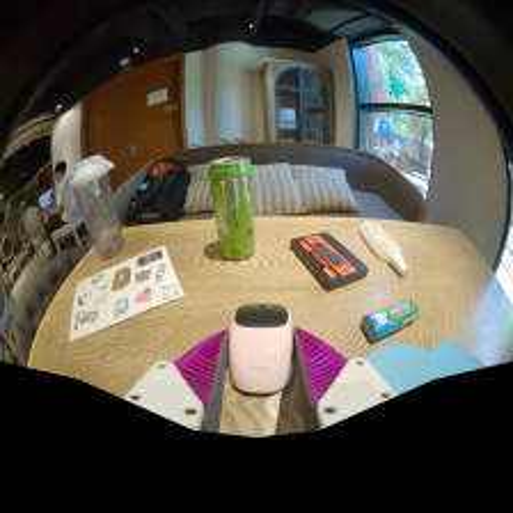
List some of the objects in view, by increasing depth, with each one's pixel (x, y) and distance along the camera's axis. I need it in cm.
- blue green gum pack: [376, 326], 17.8 cm
- green beverage can: [230, 177], 24.4 cm
- black cassette tape: [333, 264], 27.6 cm
- white sticker sheet: [147, 280], 28.3 cm
- white plastic bottle: [374, 234], 33.0 cm
- clear plastic cup: [115, 227], 33.1 cm
- striped pillow: [275, 193], 99.2 cm
- striped pillow: [321, 188], 99.8 cm
- black backpack: [161, 195], 101.4 cm
- striped pillow: [200, 193], 105.7 cm
- gray sofa: [381, 191], 109.9 cm
- glass door cabinet: [296, 95], 175.1 cm

